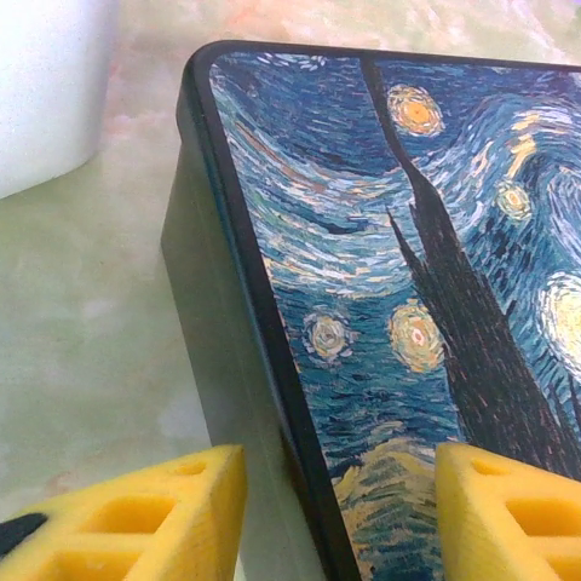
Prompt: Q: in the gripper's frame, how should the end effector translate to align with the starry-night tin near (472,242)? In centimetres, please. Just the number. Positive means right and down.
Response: (3.4, -2.4)

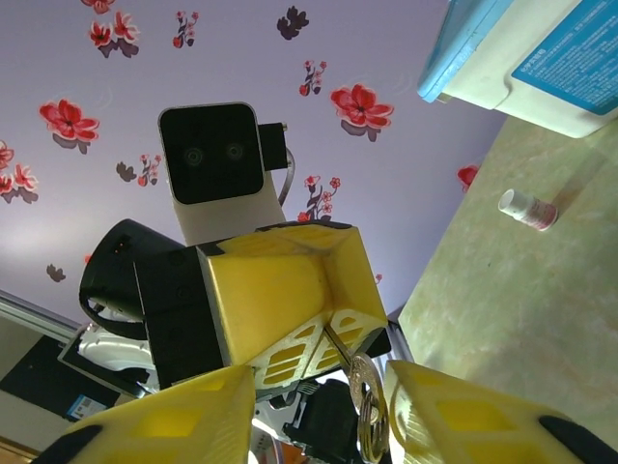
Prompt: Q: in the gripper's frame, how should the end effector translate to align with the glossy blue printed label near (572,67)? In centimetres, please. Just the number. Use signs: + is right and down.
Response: (22.4, -6.7)

